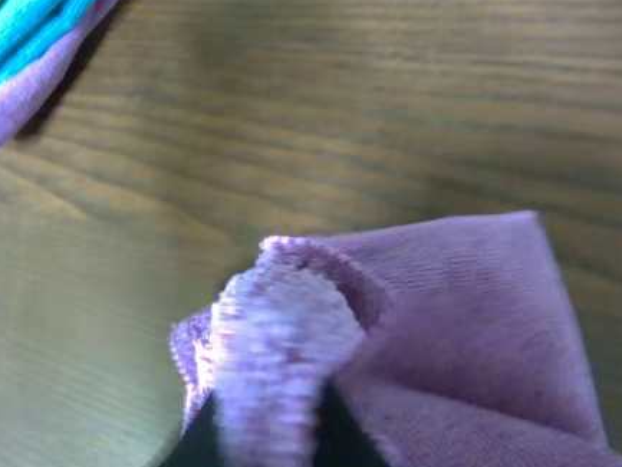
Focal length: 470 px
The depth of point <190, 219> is 0.220 m.
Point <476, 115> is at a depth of 0.189 m.
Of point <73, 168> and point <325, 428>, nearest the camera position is point <325, 428>.
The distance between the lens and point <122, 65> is 0.246 m.
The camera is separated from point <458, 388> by 0.158 m.
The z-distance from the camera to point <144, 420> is 0.211 m.
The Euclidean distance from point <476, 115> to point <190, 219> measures 0.132 m.
